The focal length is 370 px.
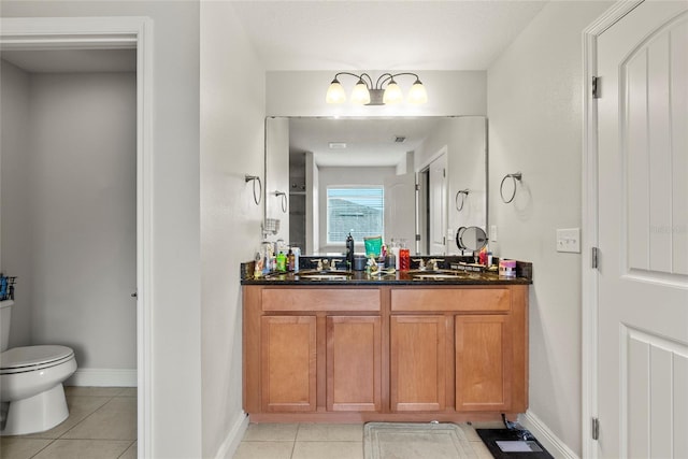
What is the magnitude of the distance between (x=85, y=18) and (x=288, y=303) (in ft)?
5.43

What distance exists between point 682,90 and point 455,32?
4.36 feet

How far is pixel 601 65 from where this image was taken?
5.13 feet

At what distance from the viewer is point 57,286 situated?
2773 mm

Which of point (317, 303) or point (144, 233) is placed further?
point (317, 303)

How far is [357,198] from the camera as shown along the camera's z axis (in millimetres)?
2857

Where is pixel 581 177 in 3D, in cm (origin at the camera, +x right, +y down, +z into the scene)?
(107, -23, 166)

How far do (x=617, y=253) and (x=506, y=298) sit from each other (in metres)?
0.76

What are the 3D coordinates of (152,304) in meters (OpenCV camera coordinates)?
(-0.82, 0.32, 1.58)

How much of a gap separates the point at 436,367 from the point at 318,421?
2.54 feet

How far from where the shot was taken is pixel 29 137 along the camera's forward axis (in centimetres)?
276

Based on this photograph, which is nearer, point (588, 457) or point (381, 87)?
point (588, 457)

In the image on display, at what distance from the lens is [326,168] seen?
287 cm

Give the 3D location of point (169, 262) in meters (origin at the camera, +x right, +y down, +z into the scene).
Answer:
(-0.75, 0.14, 1.59)

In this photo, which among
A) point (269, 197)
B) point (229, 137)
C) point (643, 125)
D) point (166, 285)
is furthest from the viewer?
point (269, 197)

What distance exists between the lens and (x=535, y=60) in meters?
2.07

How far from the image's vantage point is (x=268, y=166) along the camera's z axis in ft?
8.91

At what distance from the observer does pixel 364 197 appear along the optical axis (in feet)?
9.36

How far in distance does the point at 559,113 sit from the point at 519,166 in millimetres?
458

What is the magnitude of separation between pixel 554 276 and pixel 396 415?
118 cm

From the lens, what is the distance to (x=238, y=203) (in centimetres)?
210

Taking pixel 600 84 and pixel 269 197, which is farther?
pixel 269 197

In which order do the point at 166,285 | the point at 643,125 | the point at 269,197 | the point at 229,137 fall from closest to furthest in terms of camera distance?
the point at 643,125 → the point at 166,285 → the point at 229,137 → the point at 269,197
